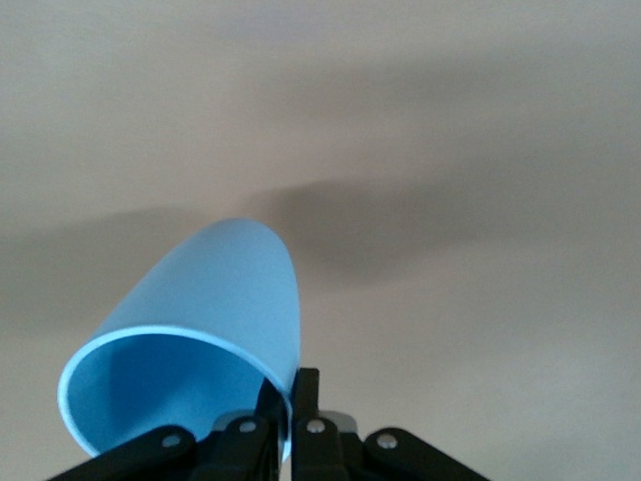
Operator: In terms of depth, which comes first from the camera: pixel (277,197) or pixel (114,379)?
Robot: pixel (114,379)
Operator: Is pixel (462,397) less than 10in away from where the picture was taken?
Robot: no
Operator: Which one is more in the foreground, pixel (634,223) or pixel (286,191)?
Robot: pixel (286,191)
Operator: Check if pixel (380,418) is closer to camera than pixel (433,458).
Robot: no
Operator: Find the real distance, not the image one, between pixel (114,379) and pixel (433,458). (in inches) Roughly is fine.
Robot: 5in
